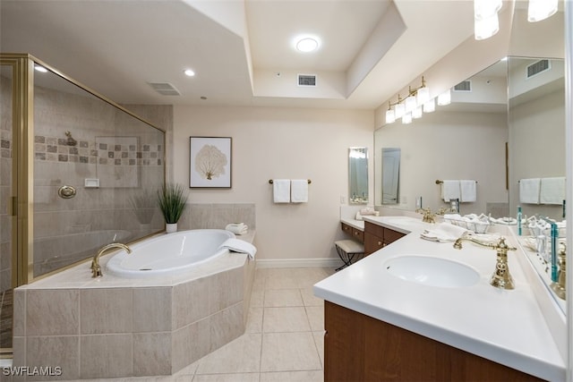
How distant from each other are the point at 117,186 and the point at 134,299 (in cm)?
172

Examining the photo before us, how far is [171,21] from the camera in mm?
1528

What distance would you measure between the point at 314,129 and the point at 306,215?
1.25 m

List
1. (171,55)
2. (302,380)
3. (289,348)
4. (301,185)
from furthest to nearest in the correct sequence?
(301,185) > (171,55) > (289,348) > (302,380)

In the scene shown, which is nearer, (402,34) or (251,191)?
(402,34)

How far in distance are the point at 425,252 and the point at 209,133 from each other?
9.40 feet

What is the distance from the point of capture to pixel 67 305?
132 cm

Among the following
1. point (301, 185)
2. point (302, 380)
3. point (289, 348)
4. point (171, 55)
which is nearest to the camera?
point (302, 380)

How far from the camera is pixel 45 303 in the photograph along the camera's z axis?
1.31 meters

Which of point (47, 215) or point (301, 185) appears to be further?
point (301, 185)

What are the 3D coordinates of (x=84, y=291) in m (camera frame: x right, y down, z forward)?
(-1.22, 0.61, 1.33)

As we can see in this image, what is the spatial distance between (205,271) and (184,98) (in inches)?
90.2

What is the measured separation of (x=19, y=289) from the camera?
51.3 inches

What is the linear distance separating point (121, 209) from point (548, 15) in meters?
3.42

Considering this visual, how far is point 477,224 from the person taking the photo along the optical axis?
1.66 m

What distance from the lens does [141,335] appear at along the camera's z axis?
1.36 meters

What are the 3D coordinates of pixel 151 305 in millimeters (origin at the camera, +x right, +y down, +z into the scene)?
(-838, 712, 1370)

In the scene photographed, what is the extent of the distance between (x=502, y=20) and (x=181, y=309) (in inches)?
113

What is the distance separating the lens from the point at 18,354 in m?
1.30

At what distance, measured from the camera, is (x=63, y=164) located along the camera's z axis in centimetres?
191

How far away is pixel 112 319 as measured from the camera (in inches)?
52.9

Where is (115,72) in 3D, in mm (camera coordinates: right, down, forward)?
(-1706, -1191, 2205)

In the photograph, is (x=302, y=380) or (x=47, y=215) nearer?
(x=302, y=380)
